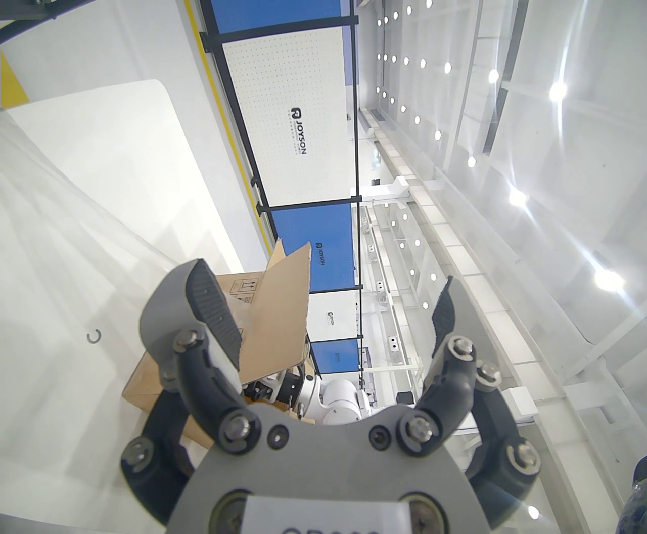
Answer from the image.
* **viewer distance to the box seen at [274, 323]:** 0.34 metres.
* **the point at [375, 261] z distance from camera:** 7.22 metres.
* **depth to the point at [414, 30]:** 6.18 metres.
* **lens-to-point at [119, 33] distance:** 1.01 metres.
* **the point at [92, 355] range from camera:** 0.28 metres.
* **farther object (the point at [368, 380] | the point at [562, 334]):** The point at [368, 380].
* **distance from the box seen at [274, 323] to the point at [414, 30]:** 9.11 metres.
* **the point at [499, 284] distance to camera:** 4.73 metres.
